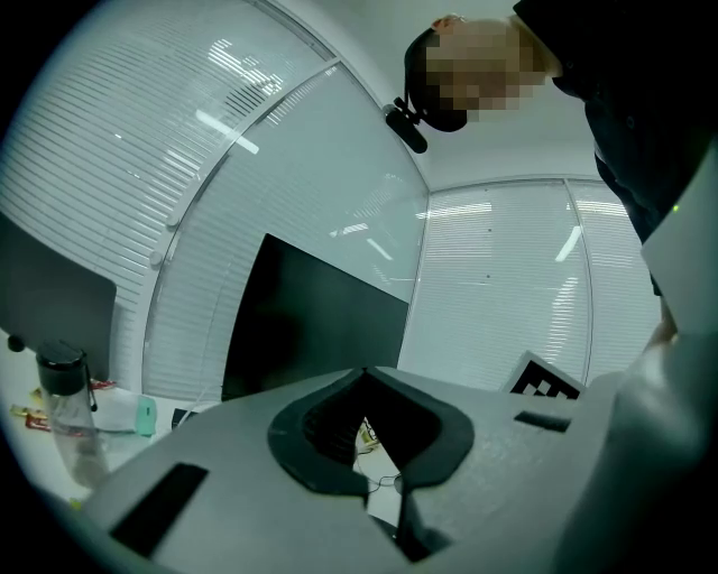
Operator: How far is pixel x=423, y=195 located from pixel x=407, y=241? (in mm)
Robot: approx 552 millimetres
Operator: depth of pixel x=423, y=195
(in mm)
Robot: Around 1298 millimetres.
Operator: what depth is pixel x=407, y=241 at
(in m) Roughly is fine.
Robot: Around 1.11 metres.
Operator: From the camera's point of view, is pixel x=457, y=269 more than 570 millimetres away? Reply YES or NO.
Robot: YES
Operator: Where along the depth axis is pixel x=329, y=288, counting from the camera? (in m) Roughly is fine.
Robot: Depth: 0.44 metres.
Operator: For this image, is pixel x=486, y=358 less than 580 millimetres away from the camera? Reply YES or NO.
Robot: NO
